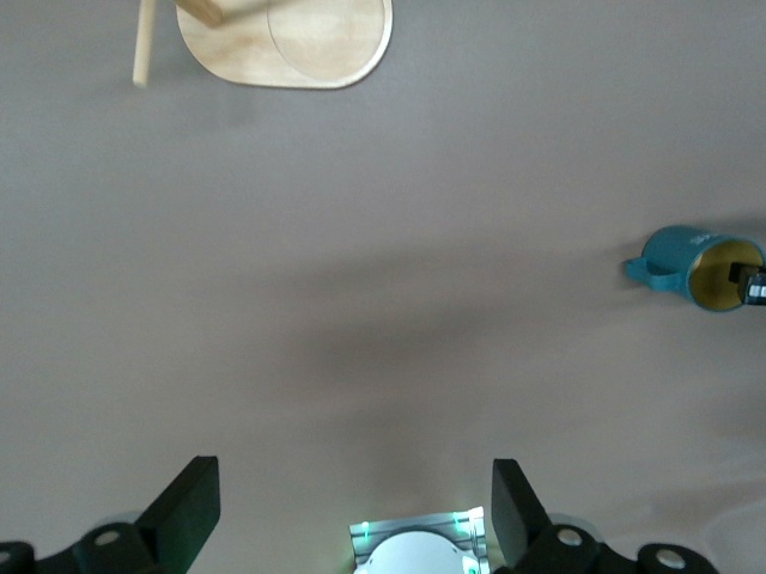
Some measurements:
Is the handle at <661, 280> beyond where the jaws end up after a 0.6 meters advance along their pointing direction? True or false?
False.

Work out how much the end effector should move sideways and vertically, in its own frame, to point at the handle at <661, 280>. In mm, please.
300 millimeters right; 46 millimeters up.

